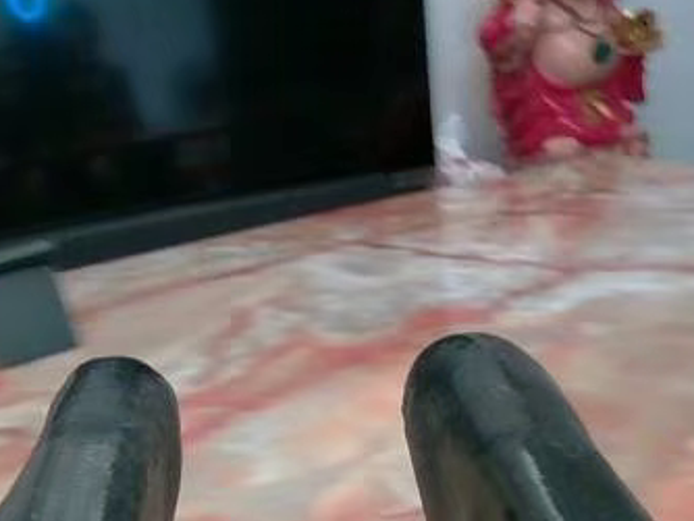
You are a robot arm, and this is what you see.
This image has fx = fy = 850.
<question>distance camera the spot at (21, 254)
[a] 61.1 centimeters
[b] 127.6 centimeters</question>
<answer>[a]</answer>
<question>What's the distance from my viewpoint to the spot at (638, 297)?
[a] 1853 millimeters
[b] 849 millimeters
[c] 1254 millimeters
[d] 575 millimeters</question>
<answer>[d]</answer>
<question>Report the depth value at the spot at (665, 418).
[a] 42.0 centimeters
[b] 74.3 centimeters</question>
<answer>[a]</answer>
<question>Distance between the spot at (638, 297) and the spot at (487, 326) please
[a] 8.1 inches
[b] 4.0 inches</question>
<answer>[b]</answer>
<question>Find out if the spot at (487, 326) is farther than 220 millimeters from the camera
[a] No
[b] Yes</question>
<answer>[b]</answer>
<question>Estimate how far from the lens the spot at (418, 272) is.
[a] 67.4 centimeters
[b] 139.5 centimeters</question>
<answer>[a]</answer>
